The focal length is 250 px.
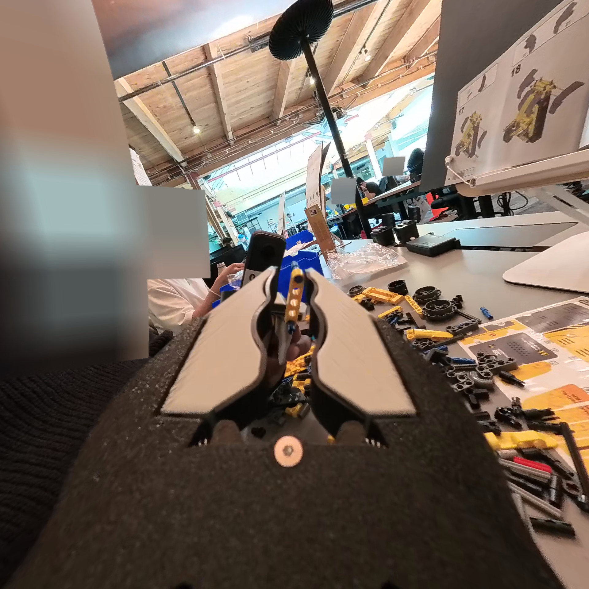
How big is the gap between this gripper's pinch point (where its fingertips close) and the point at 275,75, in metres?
5.890

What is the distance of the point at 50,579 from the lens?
0.127 feet

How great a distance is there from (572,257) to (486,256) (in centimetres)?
11.9

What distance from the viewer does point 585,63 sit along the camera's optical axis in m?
0.201

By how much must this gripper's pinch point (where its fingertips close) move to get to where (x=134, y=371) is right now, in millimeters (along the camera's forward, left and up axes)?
(145, 192, -108)

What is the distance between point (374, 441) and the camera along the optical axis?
0.206 ft

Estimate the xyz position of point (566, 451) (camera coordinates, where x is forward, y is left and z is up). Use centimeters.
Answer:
(14.9, -16.4, -9.5)

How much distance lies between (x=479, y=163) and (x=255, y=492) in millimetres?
418

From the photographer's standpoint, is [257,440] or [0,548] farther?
[257,440]

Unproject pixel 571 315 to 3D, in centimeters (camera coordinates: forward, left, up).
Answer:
(24.0, -26.8, -2.0)

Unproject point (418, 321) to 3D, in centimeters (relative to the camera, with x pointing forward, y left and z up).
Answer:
(31.7, -16.0, -3.5)

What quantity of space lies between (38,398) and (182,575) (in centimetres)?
26.1

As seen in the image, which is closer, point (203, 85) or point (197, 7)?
point (197, 7)

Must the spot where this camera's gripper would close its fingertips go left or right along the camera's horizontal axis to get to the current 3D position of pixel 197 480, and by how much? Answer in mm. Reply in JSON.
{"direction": "left", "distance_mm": 19}

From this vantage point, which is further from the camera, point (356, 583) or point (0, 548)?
point (0, 548)

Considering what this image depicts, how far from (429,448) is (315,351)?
42 mm

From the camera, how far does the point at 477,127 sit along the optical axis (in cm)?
32.0

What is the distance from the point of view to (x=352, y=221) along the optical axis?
4.185 metres

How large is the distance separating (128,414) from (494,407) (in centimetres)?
24.1

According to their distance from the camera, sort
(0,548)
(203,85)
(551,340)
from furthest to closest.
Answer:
1. (203,85)
2. (551,340)
3. (0,548)

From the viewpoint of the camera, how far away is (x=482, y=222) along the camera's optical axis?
60.8cm

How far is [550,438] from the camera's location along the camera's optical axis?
0.515 ft

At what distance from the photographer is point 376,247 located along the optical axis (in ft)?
2.226

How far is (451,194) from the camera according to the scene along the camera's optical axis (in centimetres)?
243.2

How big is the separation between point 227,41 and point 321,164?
338.2 cm

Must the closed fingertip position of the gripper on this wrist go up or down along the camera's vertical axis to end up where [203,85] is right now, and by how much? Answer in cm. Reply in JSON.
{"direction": "up", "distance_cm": 335.0}

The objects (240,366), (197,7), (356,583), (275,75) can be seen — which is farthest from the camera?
(275,75)
